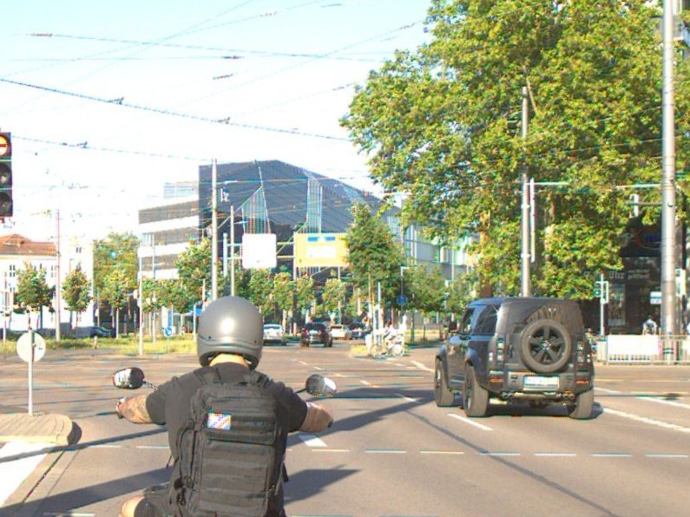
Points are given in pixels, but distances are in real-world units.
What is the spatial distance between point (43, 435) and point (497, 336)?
8520 millimetres

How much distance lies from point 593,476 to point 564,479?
1.62ft

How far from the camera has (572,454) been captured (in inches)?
679

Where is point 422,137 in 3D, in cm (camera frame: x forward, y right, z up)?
(6583, 353, 533)

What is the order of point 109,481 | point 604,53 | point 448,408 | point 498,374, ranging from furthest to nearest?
point 604,53 → point 448,408 → point 498,374 → point 109,481

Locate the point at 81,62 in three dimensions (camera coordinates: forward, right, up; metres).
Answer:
(25.21, -4.78, 3.40)

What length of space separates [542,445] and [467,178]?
159 ft

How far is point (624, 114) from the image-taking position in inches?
2427

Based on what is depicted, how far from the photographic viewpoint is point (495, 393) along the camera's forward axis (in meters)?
22.4

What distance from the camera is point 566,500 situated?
12481mm

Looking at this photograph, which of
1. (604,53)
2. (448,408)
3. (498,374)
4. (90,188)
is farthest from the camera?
(604,53)

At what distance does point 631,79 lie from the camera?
62.8 meters

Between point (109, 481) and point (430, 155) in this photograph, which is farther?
point (430, 155)

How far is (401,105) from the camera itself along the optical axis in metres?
65.8

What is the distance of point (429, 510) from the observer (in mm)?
11630

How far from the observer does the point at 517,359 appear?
2208 centimetres

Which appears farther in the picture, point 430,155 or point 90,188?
point 430,155

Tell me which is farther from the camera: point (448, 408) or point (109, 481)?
point (448, 408)

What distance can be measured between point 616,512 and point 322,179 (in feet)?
106

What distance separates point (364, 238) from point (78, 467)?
200 feet

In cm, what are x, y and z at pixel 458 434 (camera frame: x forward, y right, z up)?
(1986, 159, -236)

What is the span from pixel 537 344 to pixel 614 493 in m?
8.57

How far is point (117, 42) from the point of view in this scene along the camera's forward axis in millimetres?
21801
